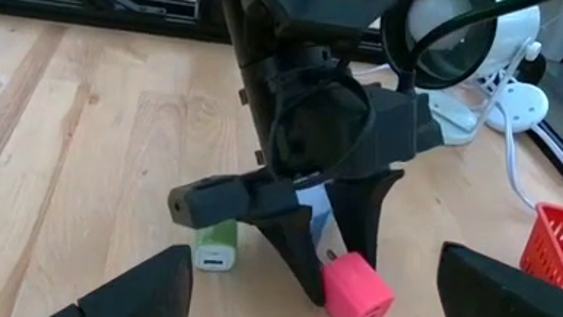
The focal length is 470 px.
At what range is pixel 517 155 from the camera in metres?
0.505

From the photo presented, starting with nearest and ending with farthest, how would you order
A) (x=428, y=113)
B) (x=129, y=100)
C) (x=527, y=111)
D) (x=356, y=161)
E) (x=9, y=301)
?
(x=356, y=161) < (x=9, y=301) < (x=428, y=113) < (x=129, y=100) < (x=527, y=111)

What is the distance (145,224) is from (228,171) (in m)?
0.089

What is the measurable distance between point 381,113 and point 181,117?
9.48 inches

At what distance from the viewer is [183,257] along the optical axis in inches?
3.75

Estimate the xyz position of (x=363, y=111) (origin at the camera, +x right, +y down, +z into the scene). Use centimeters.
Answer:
(4.0, -2.3, 23.2)

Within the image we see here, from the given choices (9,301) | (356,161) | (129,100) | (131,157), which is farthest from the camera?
(129,100)

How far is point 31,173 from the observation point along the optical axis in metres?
0.340

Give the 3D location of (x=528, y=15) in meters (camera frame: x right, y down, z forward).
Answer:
(0.225, -0.130, 0.439)

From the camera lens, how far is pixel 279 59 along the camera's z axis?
25.7 centimetres

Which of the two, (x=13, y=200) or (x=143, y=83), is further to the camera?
(x=143, y=83)

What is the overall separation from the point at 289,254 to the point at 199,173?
128 millimetres

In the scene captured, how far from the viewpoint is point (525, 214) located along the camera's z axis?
42.8 centimetres

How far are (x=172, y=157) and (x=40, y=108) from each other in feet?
0.410

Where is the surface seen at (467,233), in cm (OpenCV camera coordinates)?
(15.4, 6.2, 39.1)

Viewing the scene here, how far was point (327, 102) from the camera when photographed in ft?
0.773

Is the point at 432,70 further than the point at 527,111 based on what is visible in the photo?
No

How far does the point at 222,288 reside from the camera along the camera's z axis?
298 mm

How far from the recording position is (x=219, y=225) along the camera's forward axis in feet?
0.997

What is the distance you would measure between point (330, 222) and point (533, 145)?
0.298 metres

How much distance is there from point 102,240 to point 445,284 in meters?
0.260

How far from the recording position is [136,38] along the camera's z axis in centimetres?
52.9

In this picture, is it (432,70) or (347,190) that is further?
(432,70)
